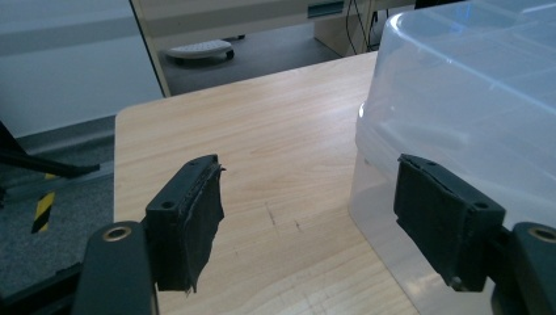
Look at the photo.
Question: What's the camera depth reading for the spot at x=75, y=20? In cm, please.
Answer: 108.4 cm

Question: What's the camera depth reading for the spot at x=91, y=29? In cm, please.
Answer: 112.0 cm

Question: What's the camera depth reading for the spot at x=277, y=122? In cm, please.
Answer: 40.2 cm

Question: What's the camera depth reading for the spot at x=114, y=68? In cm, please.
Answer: 123.9 cm

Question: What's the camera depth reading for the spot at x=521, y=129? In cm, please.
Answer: 11.9 cm

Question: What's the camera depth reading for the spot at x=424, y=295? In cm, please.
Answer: 21.8 cm

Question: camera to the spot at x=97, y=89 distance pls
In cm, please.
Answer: 126.4 cm

